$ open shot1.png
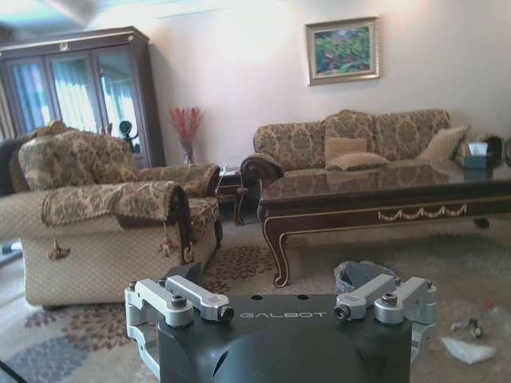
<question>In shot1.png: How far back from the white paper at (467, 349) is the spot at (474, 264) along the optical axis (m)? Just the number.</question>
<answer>0.70</answer>
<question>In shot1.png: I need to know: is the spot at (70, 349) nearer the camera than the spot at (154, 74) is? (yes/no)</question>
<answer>Yes</answer>
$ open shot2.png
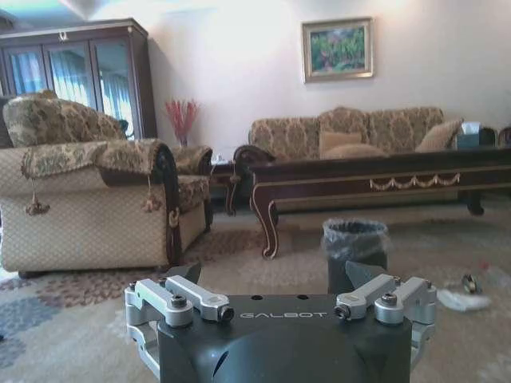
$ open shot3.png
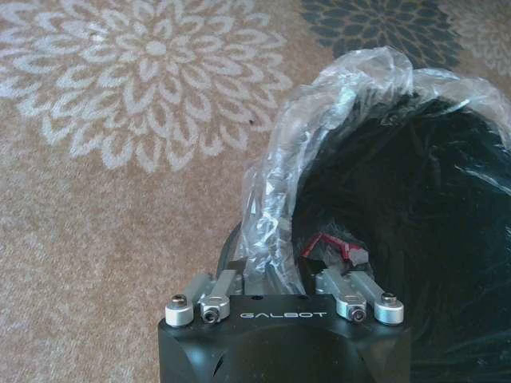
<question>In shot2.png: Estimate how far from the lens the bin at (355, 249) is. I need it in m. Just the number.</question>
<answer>1.09</answer>
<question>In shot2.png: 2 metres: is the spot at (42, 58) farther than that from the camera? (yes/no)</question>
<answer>Yes</answer>
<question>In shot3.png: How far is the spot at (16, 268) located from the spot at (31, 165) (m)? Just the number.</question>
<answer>0.13</answer>
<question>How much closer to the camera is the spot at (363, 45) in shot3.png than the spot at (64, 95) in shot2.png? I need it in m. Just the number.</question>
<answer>2.79</answer>
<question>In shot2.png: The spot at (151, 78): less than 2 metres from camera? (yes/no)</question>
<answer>No</answer>
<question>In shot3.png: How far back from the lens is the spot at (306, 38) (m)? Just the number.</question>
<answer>0.60</answer>
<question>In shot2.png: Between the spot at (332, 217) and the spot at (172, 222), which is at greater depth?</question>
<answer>spot at (332, 217)</answer>
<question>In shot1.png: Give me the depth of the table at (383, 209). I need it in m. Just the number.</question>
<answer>1.66</answer>
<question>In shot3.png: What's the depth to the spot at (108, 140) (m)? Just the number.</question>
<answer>0.44</answer>
